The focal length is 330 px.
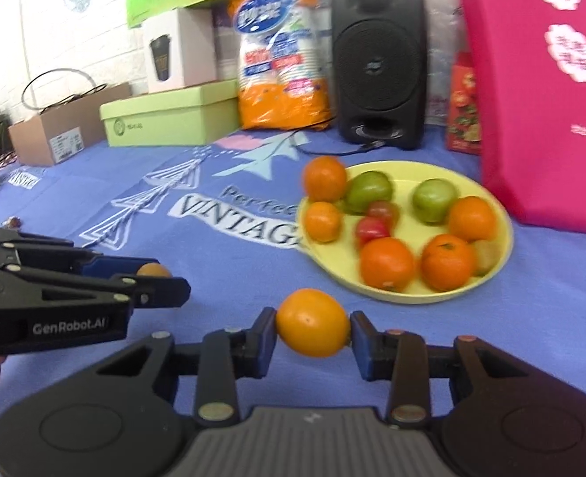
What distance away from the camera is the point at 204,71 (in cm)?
53.2

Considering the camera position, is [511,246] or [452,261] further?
[511,246]

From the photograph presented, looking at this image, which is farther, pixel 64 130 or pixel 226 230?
pixel 64 130

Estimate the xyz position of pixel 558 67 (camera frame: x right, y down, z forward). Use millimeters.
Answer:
(264, -172, 214)

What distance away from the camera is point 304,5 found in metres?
0.419

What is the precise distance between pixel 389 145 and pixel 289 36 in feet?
0.752

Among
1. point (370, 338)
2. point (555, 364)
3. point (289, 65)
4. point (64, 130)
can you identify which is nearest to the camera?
point (370, 338)

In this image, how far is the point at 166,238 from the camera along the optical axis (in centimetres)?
29.7

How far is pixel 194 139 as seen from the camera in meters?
0.487

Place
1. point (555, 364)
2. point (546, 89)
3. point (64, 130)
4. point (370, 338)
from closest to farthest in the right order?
point (370, 338), point (555, 364), point (546, 89), point (64, 130)

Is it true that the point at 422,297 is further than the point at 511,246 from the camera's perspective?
No

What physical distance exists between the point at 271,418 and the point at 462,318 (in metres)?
0.179

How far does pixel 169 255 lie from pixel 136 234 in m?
0.063

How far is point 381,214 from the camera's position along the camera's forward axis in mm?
255

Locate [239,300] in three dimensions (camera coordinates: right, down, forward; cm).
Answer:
(-3.9, 4.4, 23.2)

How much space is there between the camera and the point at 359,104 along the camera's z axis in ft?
1.291

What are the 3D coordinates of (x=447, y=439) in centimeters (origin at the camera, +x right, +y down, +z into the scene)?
(2.7, 3.6, 4.5)

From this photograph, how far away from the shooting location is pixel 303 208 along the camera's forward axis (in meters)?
0.283

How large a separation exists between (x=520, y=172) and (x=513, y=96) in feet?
0.234

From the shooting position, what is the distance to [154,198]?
37.1cm

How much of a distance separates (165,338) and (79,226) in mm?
340

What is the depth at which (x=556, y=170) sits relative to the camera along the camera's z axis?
225 millimetres

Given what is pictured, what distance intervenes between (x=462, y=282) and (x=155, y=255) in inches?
9.92
